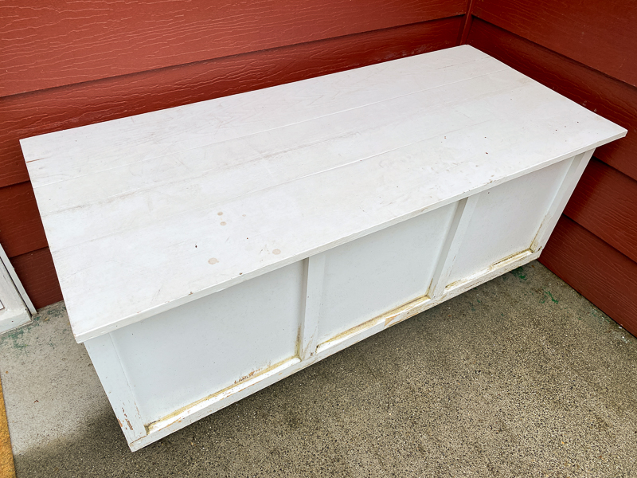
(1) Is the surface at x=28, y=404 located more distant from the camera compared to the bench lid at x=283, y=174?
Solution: Yes.
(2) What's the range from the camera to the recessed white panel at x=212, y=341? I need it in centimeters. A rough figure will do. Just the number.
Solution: 115
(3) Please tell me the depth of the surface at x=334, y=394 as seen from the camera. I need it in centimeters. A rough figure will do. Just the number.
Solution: 141
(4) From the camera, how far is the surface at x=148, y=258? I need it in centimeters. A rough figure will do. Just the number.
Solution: 101
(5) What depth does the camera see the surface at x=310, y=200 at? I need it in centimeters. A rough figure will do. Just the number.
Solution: 112
